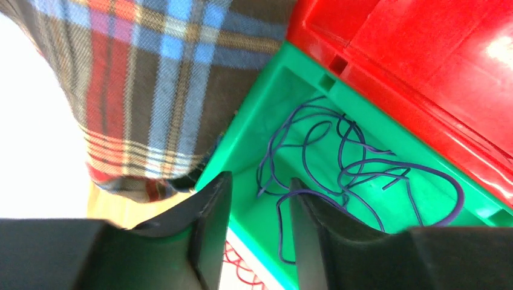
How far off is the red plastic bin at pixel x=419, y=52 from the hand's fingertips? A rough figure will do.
5 inches
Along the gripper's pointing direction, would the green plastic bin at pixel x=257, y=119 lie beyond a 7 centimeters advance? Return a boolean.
false
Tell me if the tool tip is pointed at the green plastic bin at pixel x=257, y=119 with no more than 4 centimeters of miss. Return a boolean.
true
